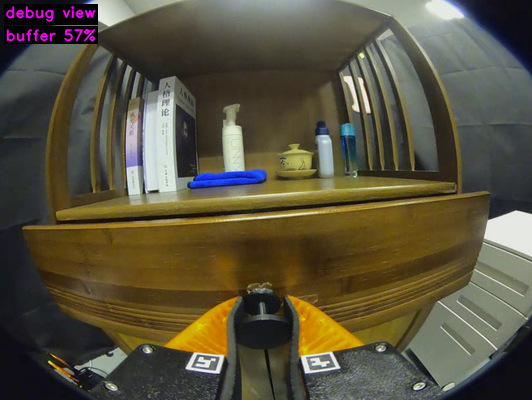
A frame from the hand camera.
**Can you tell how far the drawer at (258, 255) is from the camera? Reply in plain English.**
144 millimetres or so.

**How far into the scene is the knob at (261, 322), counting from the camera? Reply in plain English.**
Roughly 109 millimetres from the viewpoint.

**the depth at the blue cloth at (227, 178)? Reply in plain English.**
Somewhere near 387 millimetres.

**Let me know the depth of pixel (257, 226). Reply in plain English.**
I'd estimate 142 millimetres.

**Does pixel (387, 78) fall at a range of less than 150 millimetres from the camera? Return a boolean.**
False

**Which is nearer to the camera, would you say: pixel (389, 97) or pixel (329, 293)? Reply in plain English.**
That's pixel (329, 293).

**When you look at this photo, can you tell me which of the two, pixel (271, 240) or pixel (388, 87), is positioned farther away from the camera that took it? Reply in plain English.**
I think pixel (388, 87).

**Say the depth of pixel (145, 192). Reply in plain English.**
It's about 387 millimetres away.

